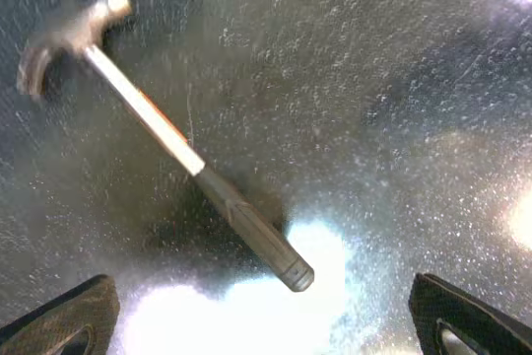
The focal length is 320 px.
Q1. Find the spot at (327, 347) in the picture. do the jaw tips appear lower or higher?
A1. The jaw tips are higher in the picture.

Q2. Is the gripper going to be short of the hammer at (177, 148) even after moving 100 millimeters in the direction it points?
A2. nope

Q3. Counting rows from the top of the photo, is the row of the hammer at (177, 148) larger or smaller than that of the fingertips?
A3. The row number is smaller for the hammer at (177, 148).

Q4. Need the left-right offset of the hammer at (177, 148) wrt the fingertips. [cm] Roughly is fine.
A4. The left-right offset of the hammer at (177, 148) with respect to the end effector is 5 centimeters to the left.

